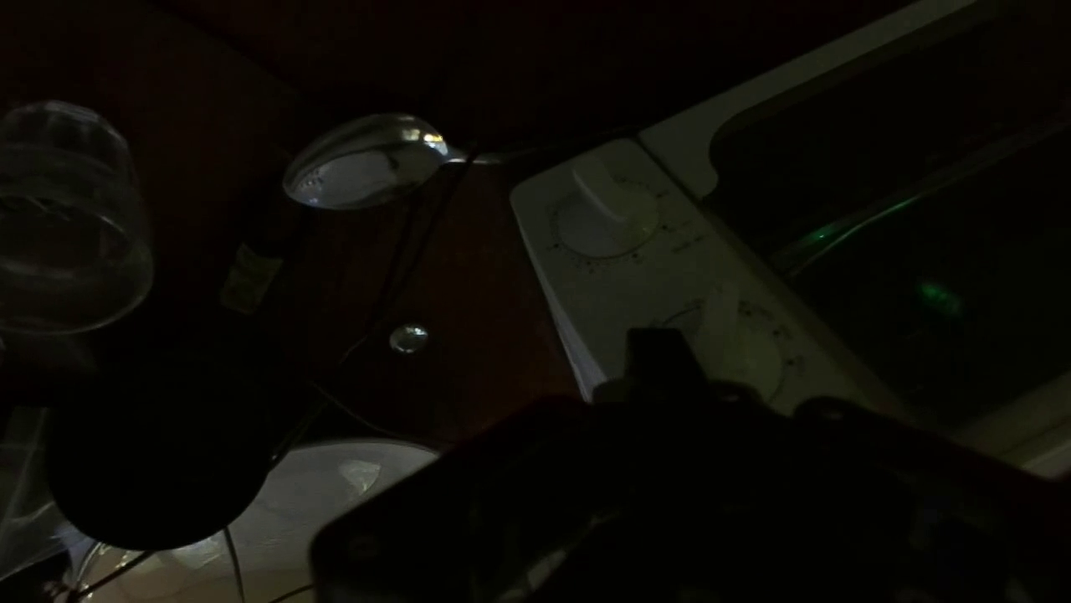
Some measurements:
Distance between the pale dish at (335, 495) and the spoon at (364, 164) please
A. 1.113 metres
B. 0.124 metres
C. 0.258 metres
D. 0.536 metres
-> C
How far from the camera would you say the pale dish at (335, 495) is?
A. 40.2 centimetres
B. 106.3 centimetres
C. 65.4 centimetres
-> A
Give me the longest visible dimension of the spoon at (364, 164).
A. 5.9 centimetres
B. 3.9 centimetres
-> A
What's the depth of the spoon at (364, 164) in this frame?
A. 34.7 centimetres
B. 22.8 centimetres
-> B
